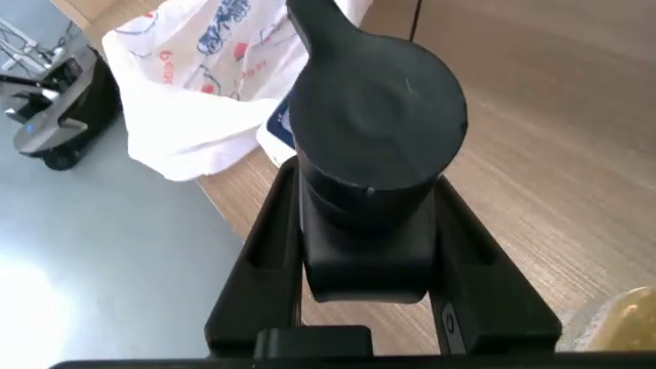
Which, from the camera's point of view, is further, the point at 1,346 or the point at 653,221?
the point at 1,346

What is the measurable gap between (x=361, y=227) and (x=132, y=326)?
1.454 m

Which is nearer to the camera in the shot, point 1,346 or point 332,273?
point 332,273

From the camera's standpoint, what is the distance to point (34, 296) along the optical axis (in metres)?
1.420

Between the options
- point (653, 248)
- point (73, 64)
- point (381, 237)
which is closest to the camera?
point (381, 237)

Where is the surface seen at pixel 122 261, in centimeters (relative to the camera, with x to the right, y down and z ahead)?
(-84.9, 32.4, 136.8)

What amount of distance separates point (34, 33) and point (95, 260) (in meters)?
2.568

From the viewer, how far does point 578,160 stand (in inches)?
10.72

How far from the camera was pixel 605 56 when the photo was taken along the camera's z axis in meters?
0.306

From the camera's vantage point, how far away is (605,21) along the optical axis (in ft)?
1.060

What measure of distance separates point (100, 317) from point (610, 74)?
5.325ft

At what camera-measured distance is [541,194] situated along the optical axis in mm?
270

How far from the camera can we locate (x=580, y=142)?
0.912ft

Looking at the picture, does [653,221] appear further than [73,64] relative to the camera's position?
No

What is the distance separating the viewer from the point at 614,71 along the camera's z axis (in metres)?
0.297

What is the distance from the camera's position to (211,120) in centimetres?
36.2

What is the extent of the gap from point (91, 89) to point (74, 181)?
0.492 meters

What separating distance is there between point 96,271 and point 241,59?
4.453 feet

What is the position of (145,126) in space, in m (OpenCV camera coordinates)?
(-0.208, -0.065, 0.377)

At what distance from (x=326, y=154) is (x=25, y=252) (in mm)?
2112

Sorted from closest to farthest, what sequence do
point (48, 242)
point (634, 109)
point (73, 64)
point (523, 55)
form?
point (634, 109)
point (523, 55)
point (48, 242)
point (73, 64)

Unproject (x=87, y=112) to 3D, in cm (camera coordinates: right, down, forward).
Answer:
(-127.5, -37.9, 175.2)

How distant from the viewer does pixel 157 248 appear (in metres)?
1.346
